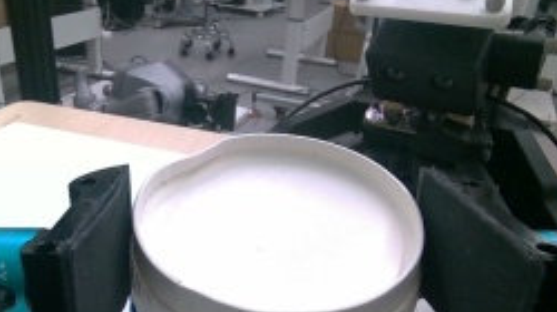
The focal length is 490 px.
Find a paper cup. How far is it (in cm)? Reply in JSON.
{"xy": [279, 223], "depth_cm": 10.0}
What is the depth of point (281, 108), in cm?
234.4
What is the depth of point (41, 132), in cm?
56.8
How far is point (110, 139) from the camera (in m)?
0.569
